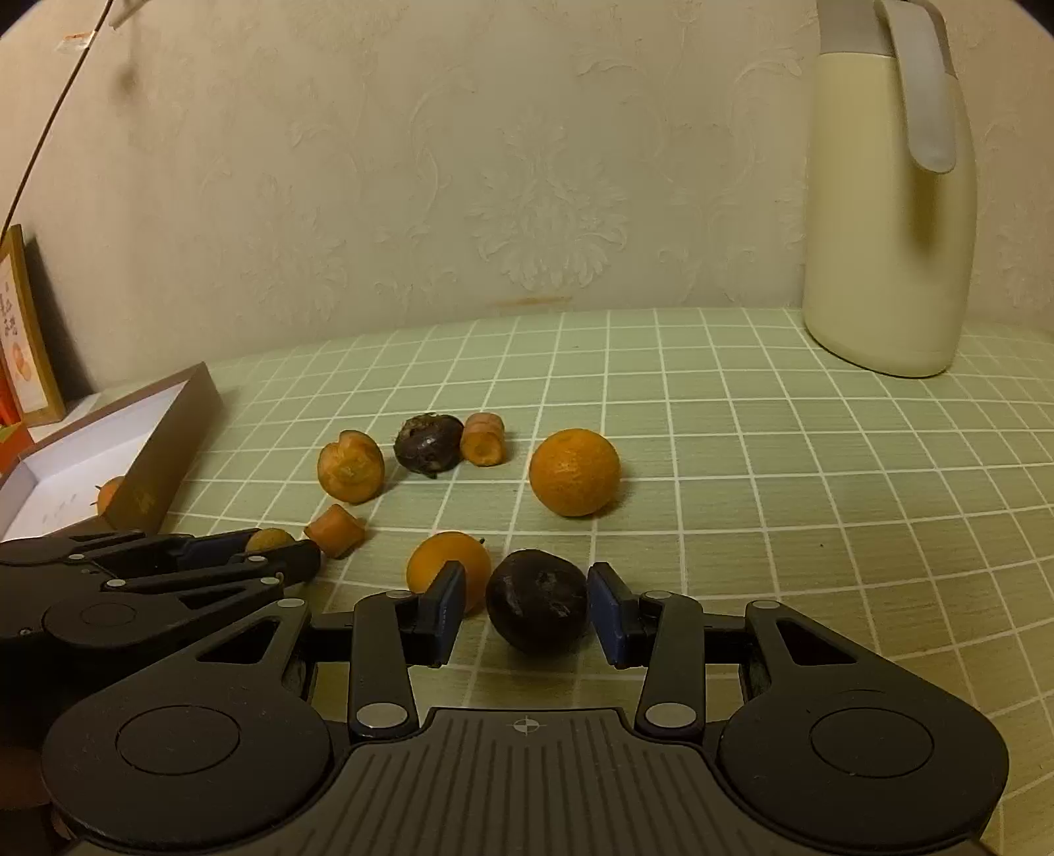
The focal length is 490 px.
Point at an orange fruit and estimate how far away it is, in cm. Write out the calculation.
Location: (576, 471)
Edge pixels: (529, 472), (620, 472)
Apparent size = 620 - 529 = 91 px
Physical size: about 3.9 cm
Depth = focal length * physical size / apparent size = 490 * 3.9 / 91 = 21.0 cm
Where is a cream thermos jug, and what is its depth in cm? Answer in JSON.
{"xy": [890, 209], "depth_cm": 20.4}
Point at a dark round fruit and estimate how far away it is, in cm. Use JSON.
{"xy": [535, 592], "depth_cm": 15.9}
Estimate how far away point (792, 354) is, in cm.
30.2
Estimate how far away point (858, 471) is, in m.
0.208
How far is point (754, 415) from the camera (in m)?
0.257
